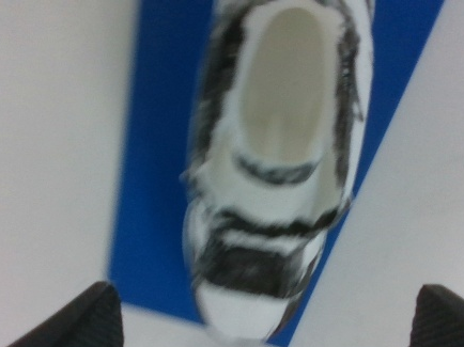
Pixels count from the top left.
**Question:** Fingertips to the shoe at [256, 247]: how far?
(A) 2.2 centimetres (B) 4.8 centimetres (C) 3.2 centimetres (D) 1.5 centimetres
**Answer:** (B) 4.8 centimetres

